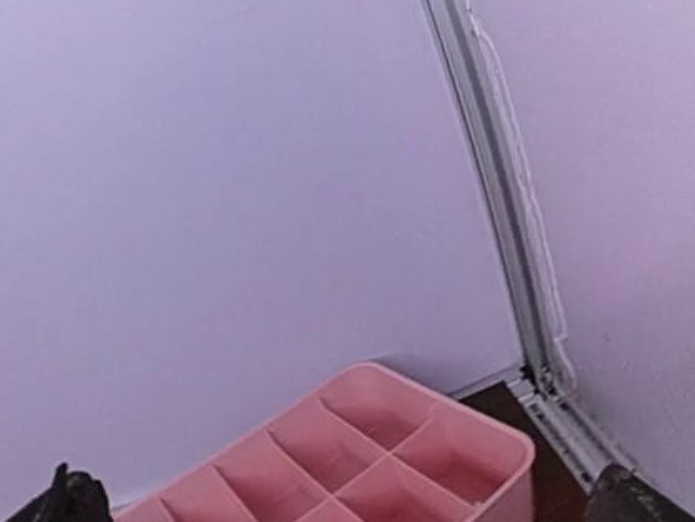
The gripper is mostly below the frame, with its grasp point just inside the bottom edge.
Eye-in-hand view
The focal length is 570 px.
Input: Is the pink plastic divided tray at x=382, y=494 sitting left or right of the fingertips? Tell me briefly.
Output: right
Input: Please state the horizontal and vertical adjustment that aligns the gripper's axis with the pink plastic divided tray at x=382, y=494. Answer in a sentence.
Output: The gripper should go 3.4 cm to the right and 28.3 cm down.
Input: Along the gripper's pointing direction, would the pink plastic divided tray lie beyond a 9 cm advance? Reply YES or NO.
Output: YES
